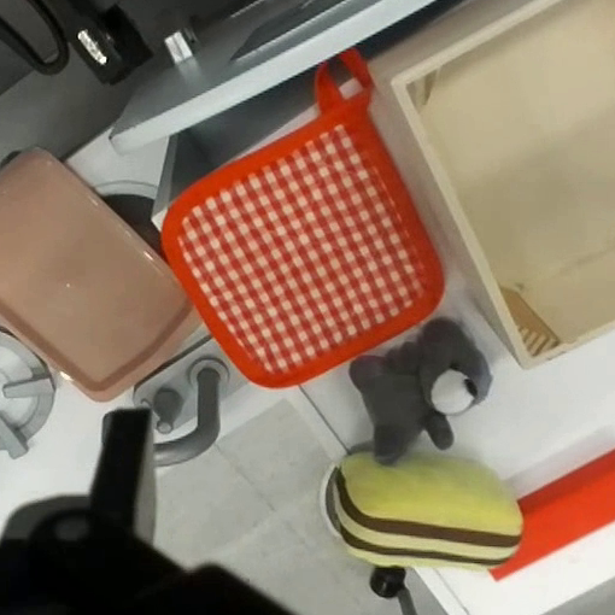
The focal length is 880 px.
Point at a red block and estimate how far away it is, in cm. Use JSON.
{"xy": [572, 508], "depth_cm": 44.5}
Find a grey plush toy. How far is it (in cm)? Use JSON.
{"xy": [415, 388], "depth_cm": 39.9}
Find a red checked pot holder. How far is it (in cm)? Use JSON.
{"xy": [305, 257], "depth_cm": 39.7}
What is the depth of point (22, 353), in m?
0.818
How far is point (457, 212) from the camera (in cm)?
33.2
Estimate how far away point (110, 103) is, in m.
1.174
